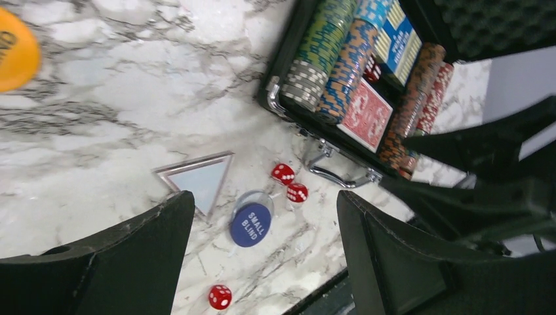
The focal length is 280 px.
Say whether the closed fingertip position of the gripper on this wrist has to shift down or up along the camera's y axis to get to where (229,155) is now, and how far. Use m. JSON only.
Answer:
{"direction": "up", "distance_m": 0.024}

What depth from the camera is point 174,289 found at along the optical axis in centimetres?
11.9

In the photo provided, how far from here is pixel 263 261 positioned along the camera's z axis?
33.1 centimetres

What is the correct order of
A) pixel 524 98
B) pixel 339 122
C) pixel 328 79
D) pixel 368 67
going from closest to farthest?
pixel 328 79
pixel 339 122
pixel 368 67
pixel 524 98

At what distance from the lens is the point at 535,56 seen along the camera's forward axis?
58.9 centimetres

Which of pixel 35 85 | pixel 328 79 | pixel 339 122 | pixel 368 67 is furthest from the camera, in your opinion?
pixel 368 67

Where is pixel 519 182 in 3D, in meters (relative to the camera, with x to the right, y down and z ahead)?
(0.150, 0.014, 0.177)

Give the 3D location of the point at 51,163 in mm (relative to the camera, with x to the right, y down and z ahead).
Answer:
(-153, 2, 187)

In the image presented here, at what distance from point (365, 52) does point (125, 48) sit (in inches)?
8.43

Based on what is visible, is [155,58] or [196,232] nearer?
[155,58]

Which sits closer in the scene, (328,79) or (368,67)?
(328,79)

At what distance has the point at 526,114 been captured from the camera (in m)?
0.211

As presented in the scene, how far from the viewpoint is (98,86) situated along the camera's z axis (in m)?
0.193

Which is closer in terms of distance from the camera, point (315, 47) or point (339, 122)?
point (315, 47)

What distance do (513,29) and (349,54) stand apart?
25.6 cm

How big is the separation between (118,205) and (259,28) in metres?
0.192

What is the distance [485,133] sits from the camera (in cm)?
23.2

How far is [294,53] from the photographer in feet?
0.817

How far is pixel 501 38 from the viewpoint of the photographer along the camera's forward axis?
381mm

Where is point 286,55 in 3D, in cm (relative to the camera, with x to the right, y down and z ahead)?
(0.5, -9.2, 24.8)

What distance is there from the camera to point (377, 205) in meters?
0.465

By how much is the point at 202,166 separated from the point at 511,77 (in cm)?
72.2

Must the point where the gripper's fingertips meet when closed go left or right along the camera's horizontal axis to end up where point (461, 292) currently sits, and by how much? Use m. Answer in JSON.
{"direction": "right", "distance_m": 0.042}

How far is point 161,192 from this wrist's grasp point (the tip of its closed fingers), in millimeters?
129

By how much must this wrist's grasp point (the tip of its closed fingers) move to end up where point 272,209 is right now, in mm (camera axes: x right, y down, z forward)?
(-2, 34, 165)

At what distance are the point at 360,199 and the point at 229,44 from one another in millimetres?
185

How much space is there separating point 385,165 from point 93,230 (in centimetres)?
31.9
